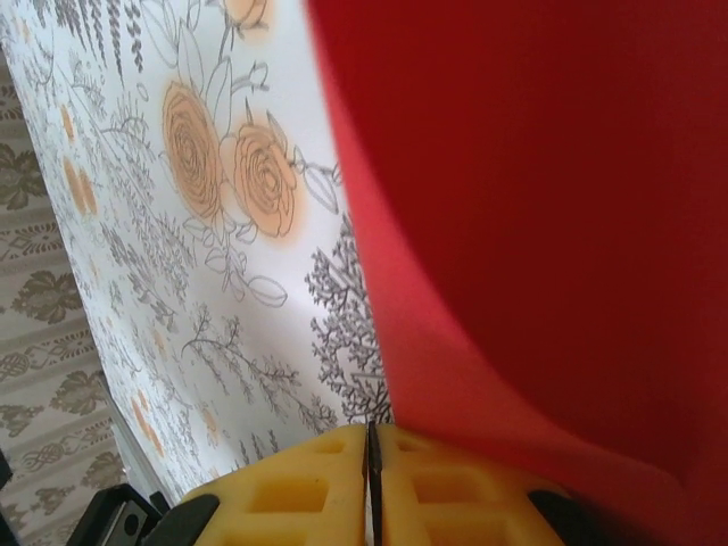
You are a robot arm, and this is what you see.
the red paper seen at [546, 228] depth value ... 6 centimetres
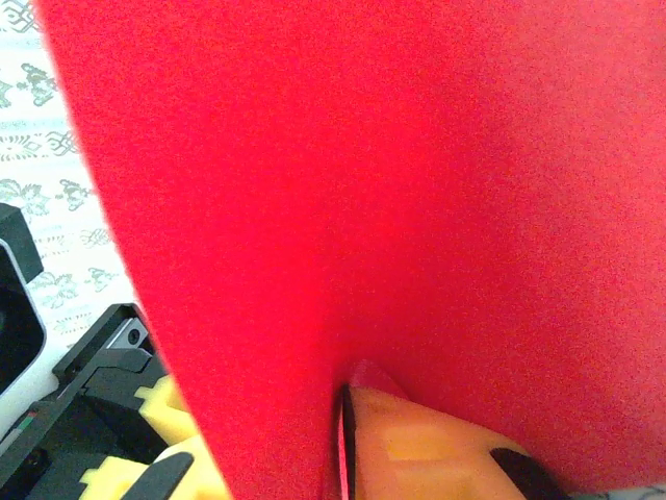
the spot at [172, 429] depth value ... 12 centimetres
